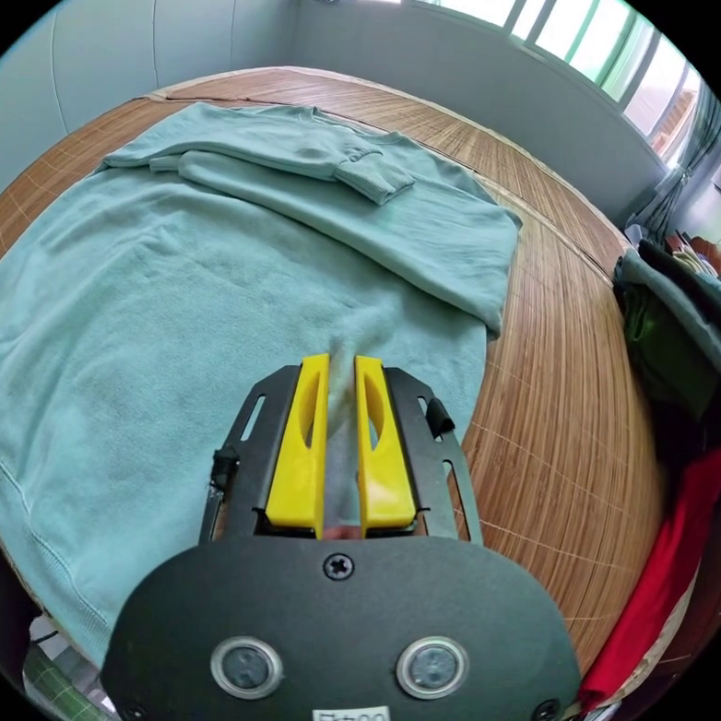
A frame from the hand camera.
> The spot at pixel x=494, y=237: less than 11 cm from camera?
No.
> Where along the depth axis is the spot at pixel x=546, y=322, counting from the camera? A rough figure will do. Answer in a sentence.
The spot at pixel x=546, y=322 is at a depth of 26 cm.
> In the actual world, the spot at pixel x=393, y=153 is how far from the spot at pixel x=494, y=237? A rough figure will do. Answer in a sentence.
A straight line from the spot at pixel x=393, y=153 to the spot at pixel x=494, y=237 would be 21 cm long.
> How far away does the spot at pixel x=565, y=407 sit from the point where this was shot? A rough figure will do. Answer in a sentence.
The spot at pixel x=565, y=407 has a depth from the camera of 22 cm.
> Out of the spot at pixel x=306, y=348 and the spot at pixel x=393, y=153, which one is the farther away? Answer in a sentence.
In this photo, of the spot at pixel x=306, y=348 and the spot at pixel x=393, y=153, the more distant one is the spot at pixel x=393, y=153.
